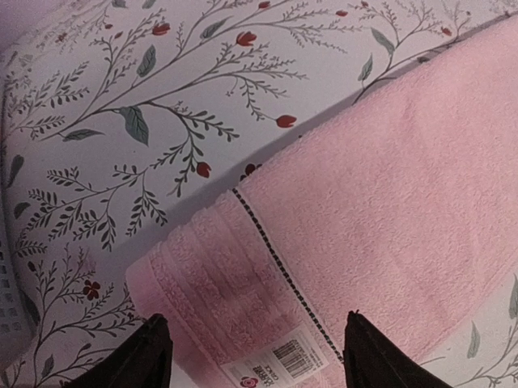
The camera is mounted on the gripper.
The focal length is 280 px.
**Question:** How much should the hand move up or down, in its own frame, to line up with the pink towel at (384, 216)? Give it in centimetres.
**Answer:** 1.4 cm up

**Question:** to point at the white label how must the gripper move in left right and up down
1) 1.8 cm to the right, 4.1 cm down 2) 1.8 cm to the right, 4.1 cm up
**Answer:** 1

**Question:** The pink towel sideways from the fingers: how far?
1) 7.0 cm to the left 2) 7.0 cm to the right
**Answer:** 2

